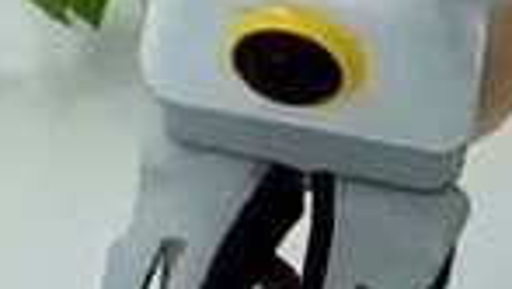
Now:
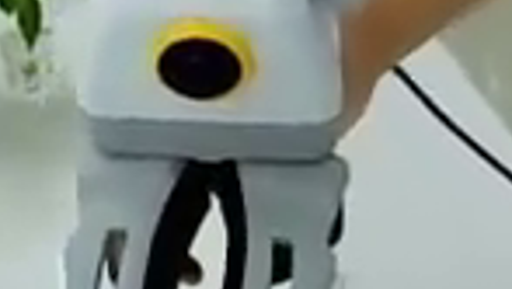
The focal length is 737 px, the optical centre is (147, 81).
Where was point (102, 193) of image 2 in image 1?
moved
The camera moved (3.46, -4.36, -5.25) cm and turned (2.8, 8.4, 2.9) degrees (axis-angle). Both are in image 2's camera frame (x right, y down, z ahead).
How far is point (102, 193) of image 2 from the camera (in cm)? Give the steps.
Match in image 1: it moved, so can't triangulate
Depth: about 22.2 cm
